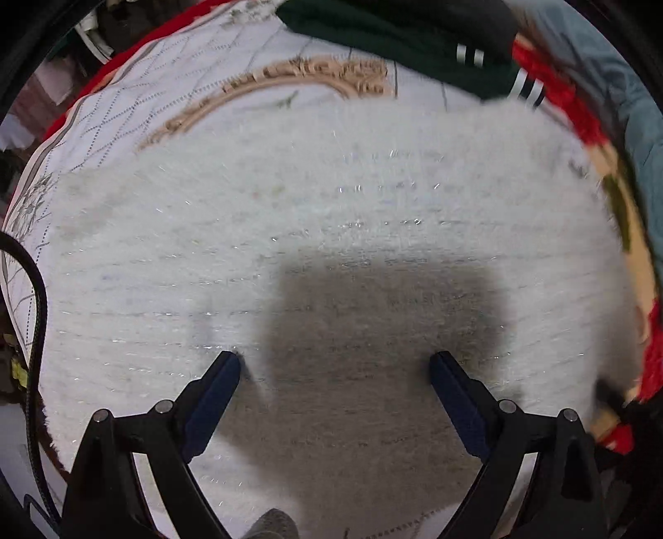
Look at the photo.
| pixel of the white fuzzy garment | x=332, y=216 |
